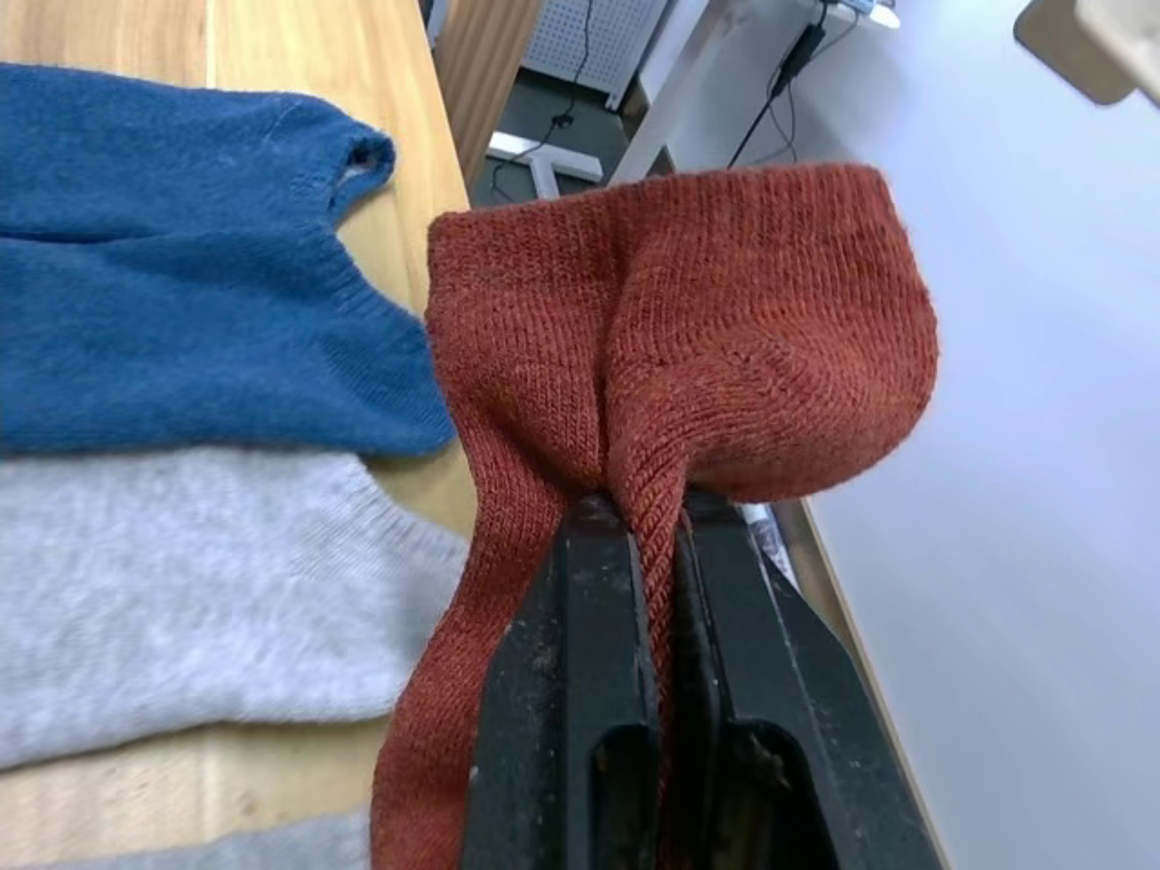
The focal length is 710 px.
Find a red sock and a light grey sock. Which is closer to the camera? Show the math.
Red sock: pixel (722, 330), depth ≈ 9.7 cm
Light grey sock: pixel (203, 584), depth ≈ 18.7 cm
Compare the depths: 9.7 < 18.7
Closer to the camera: red sock
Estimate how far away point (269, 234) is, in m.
0.248
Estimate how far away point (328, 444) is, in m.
0.224
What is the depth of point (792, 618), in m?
0.068
